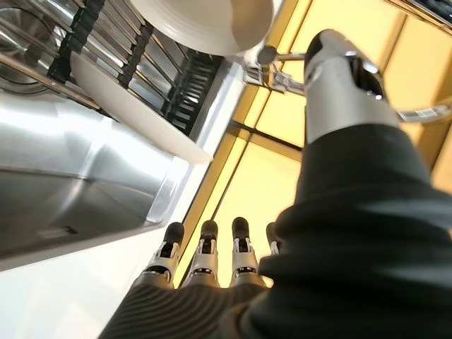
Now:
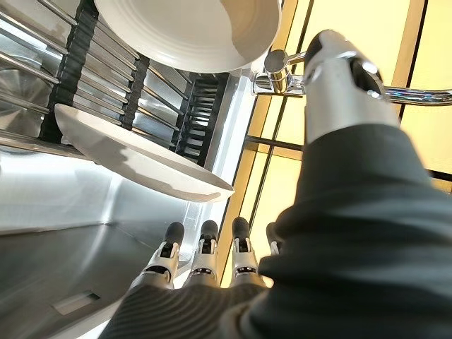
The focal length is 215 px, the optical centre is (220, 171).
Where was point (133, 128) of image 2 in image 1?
[128, 88]
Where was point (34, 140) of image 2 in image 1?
[51, 77]
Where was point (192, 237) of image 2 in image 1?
[166, 201]
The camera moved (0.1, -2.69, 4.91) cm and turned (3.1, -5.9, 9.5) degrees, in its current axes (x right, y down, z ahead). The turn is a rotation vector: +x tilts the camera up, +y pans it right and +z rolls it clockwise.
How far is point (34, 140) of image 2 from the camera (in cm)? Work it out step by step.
Same point in image 1: (51, 77)
Lens distortion: small
Corrected for the turn = (51, 77) rotated by (-3.1, 5.9, -9.5) degrees = (76, 121)
Disparity in x = 76 − 34 = 42 px
Pixels from centre = 76 − 220 = -144 px
Depth = (focal length × move right − pixels from centre × move ahead) ÷ disparity = (215 × 0.1 − (-144) × 4.91) ÷ 42 = (21.5 − (-707.04)) ÷ 42 = 728.54 ÷ 42 = 17.3 cm
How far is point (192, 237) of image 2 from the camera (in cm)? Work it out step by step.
Same point in image 1: (166, 201)
Lens distortion: small
Corrected for the turn = (166, 201) rotated by (-3.1, 5.9, -9.5) degrees = (195, 219)
Disparity in y = 219 − 237 = -18 px
Pixels from centre = 219 − 171 = 48 px
Depth = (focal length × move down − pixels from centre × move ahead) ÷ disparity = (215 × (-2.69) − 48 × 4.91) ÷ (-18) = (-578.35 − 235.68) ÷ (-18) = -814.03 ÷ (-18) = 45.2 cm
